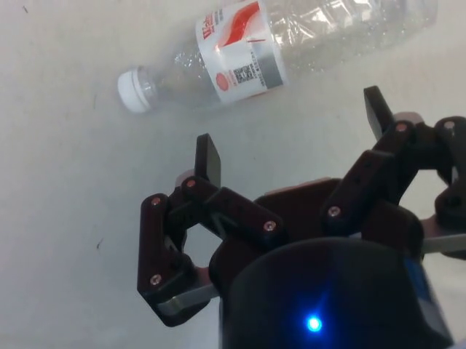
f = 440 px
- To set a sponge in the same half of the image as the white cap near (129,90), should the robot put it in the right or left half?
- Left
- Say someone nudges the white cap near (129,90) straight toward the middle of the picture. Would it slide right or left?
- Right
